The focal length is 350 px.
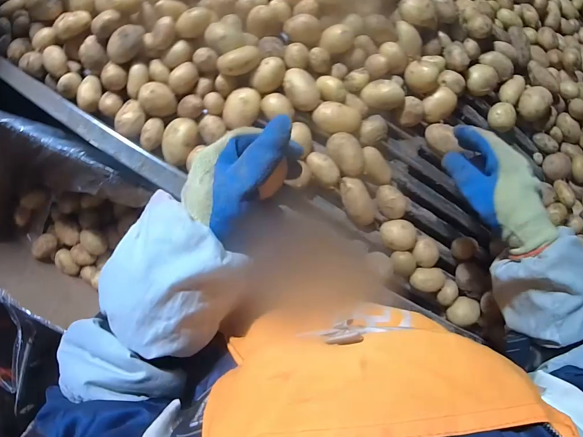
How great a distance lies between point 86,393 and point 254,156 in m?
0.252

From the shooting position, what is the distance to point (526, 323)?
0.967 ft

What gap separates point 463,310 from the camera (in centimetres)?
44.0

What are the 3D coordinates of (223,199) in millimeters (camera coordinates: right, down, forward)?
(-53, -14, 269)

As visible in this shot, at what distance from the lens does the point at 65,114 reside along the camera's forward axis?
369 mm

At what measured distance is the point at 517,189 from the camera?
300 mm

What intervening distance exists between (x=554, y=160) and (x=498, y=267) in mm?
309

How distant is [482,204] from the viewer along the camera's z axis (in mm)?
324

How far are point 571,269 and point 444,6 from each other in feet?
1.311

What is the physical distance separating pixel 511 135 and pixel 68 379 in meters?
0.706

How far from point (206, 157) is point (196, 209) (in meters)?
0.050

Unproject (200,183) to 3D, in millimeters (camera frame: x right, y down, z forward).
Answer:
(-76, -29, 283)

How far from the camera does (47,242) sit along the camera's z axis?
57.6 centimetres

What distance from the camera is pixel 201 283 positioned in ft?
0.859

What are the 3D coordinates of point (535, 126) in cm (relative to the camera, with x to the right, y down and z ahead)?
(41.6, -14.7, 47.1)

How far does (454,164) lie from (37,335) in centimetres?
72.4

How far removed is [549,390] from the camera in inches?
7.72

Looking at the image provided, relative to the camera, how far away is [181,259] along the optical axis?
0.828ft
